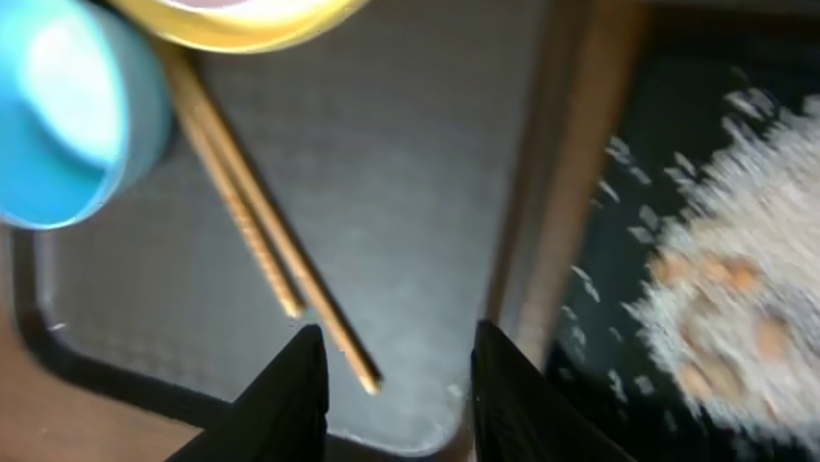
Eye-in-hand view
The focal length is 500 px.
Euclidean distance to the light blue bowl @ (42, 100) from fingertips = 29 cm
